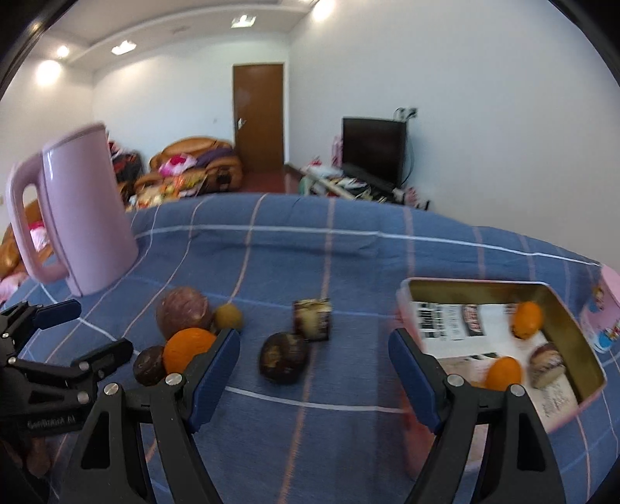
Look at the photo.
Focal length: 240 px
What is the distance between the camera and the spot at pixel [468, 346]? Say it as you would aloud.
one hundred seventy-three millimetres
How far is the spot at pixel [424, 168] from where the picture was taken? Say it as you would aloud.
one thousand two hundred eighty millimetres
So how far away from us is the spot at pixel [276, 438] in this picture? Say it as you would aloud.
one hundred twenty millimetres
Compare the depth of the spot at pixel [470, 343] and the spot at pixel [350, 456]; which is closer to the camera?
the spot at pixel [350, 456]
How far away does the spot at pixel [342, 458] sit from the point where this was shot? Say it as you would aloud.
one hundred eight millimetres
